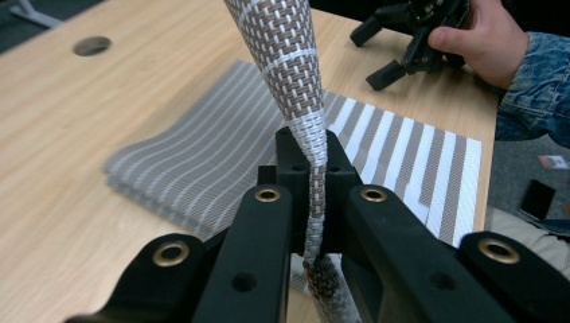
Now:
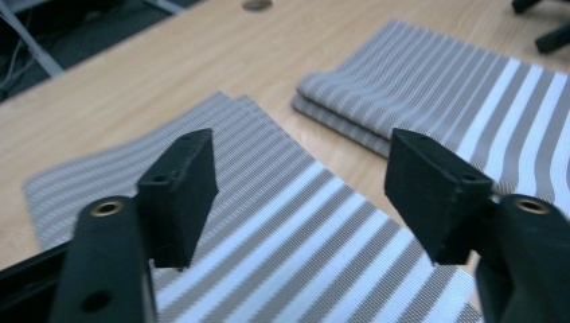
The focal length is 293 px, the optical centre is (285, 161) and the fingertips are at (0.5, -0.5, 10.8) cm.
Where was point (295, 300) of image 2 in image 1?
out of view
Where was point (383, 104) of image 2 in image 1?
[201, 181]
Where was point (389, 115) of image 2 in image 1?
[200, 198]
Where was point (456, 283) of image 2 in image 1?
out of view
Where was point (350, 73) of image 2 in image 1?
[179, 136]
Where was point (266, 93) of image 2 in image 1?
[84, 169]
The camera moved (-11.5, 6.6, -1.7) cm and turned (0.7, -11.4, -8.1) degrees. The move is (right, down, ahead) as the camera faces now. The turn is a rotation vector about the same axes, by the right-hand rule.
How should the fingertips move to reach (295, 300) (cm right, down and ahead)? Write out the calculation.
In image 1: out of view, so can't triangulate
Depth ≈ 20.2 cm
Right of the camera = (x - centre x) × depth / focal length = (295 - 285) × 20.2 / 293 = 0.7 cm
Down from the camera = (y - centre y) × depth / focal length = (300 - 161) × 20.2 / 293 = 9.6 cm
From the fingertips = (right, down, depth) - fingertips = (0.7, 9.6, 20.2) - (0.5, -0.5, 10.8) = (0.2, 10.1, 9.4) cm
Is that point where the fingertips would close? no
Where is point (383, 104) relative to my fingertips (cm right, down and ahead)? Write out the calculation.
In image 1: (201, 181)
Lens distortion: small
Without the rotation = (201, 181) rotated by (-0.7, 11.4, 8.1) degrees = (259, 176)
Parallax in x = 259 - 383 = -124 px
Pixels from centre = 259 - 285 = -26 px
Depth = (focal length × move right - pixels from centre × move ahead) / parallax = (293 × (-11.5) - (-26) × (-1.7)) / (-124) = (-3369.5 - 44.2) / (-124) = -3413.7 / (-124) = 27.5 cm
Right of the camera = (x - centre x) × depth / focal length = (383 - 285) × 27.5 / 293 = 9.2 cm
Down from the camera = (y - centre y) × depth / focal length = (104 - 161) × 27.5 / 293 = -5.3 cm
From the fingertips = (right, down, depth) - fingertips = (9.2, -5.3, 27.5) - (0.5, -0.5, 10.8) = (8.7, -4.8, 16.7) cm
Is that point where the fingertips would close? no
